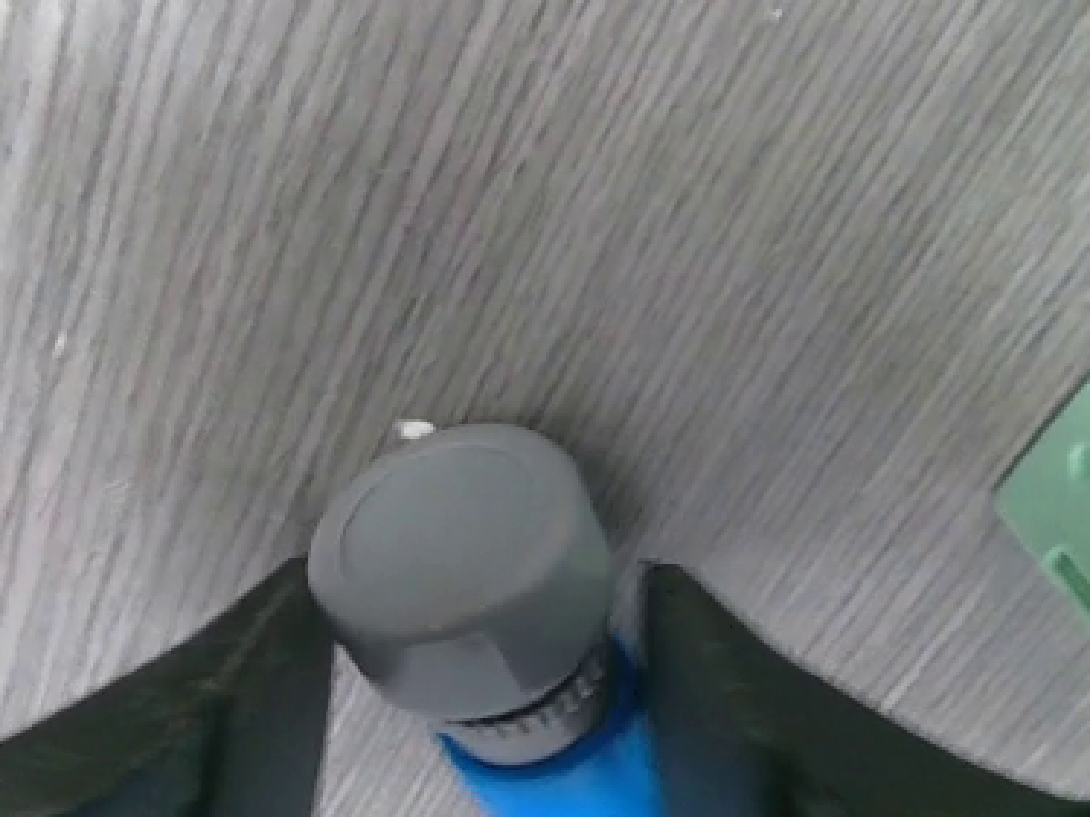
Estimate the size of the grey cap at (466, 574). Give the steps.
Real span ≈ 3.3 cm
Endpoints: (403, 448), (532, 706)
Apparent span = sqrt((532 - 403)^2 + (706 - 448)^2) = 288 px
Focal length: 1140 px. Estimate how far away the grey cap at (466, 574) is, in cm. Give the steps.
Depth = focal length * real span / apparent span = 1140 * 3.3 / 288 = 13.1 cm
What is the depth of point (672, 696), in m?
0.12
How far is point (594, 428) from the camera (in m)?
0.14
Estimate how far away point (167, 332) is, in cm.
12.7
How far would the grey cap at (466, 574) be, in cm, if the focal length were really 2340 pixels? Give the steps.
Depth = focal length * real span / apparent span = 2340 * 3.3 / 288 = 26.8 cm
